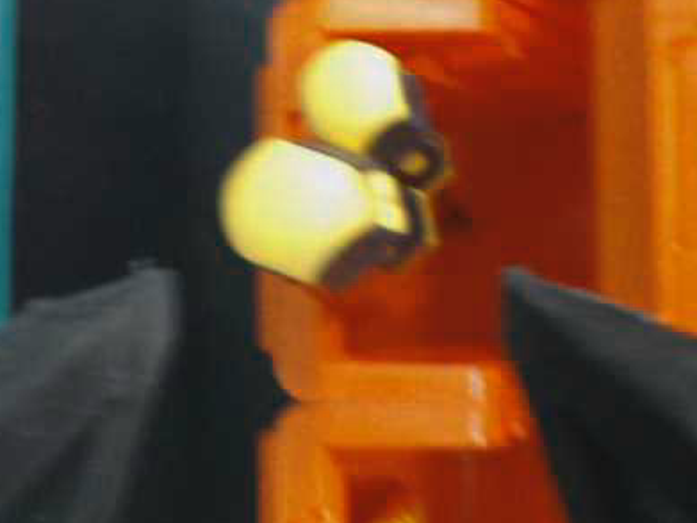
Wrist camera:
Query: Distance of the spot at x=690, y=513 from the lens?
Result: I'd estimate 93 millimetres.
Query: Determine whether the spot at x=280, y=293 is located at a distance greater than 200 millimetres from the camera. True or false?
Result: true
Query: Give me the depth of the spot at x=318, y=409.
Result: About 288 millimetres from the camera.
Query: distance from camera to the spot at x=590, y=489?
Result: I'd say 127 millimetres.
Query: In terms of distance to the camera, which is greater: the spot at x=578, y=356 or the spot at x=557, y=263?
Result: The spot at x=557, y=263, it's more distant.
